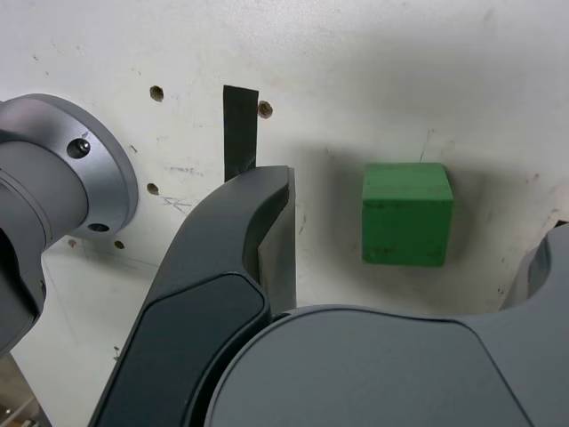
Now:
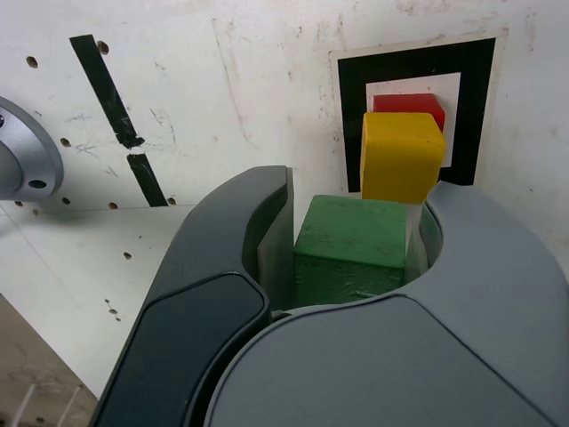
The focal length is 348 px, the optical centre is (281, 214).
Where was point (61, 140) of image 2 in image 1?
[149, 184]
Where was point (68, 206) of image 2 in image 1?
[120, 251]
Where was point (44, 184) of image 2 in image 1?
[108, 228]
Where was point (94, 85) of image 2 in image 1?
[227, 145]
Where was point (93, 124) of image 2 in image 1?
[202, 183]
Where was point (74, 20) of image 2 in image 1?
[242, 68]
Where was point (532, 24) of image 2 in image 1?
out of view
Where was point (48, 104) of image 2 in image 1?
[153, 144]
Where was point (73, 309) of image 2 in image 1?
[70, 343]
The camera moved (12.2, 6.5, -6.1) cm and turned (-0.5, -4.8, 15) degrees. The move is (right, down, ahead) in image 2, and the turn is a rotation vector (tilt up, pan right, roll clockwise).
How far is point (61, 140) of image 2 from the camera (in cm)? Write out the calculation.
In image 1: (149, 184)
Lens distortion: small
Without the rotation = (149, 184) rotated by (0.5, 4.8, -15) degrees = (178, 212)
Shift in x = 178 - 61 = 117 px
Pixels from centre = 178 - 281 = -103 px
Depth = (focal length * move right - pixels from centre * move ahead) / shift = (348 * 12.2 - (-103) * (-6.1)) / 117 = (4245.6 - 628.3) / 117 = 3617.3 / 117 = 30.9 cm
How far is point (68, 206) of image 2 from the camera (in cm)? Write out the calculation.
In image 1: (120, 251)
Lens distortion: small
Without the rotation = (120, 251) rotated by (0.5, 4.8, -15) degrees = (168, 282)
Shift in x = 168 - 68 = 100 px
Pixels from centre = 168 - 281 = -113 px
Depth = (focal length * move right - pixels from centre * move ahead) / shift = (348 * 12.2 - (-113) * (-6.1)) / 100 = (4245.6 - 689.3) / 100 = 3556.3 / 100 = 35.6 cm
